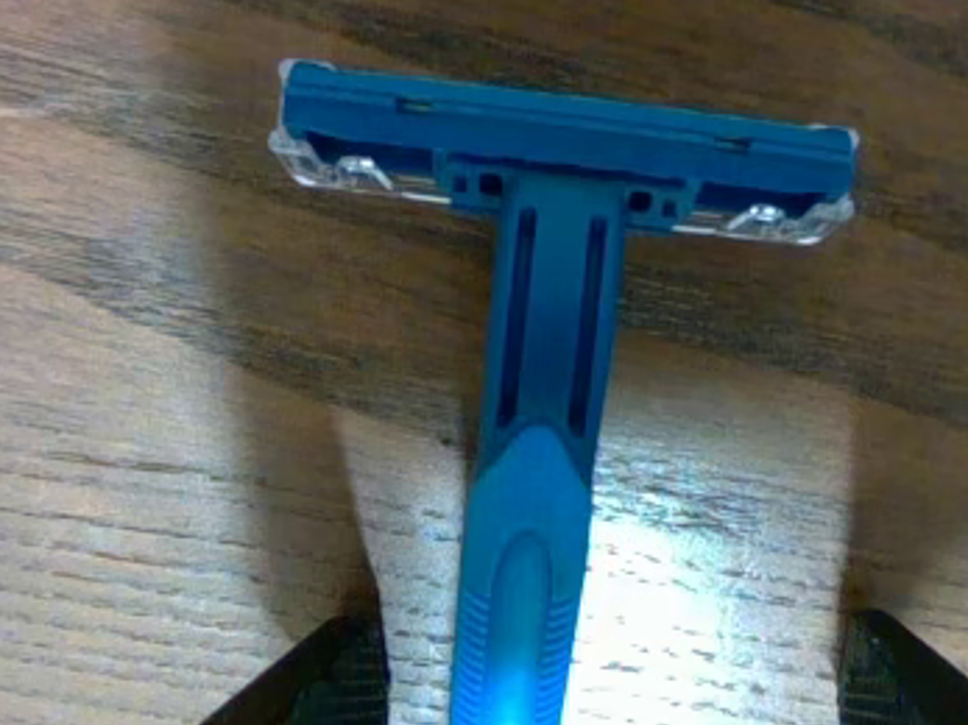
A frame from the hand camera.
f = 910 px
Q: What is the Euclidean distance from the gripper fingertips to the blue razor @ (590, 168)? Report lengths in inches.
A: Roughly 2.2 inches.
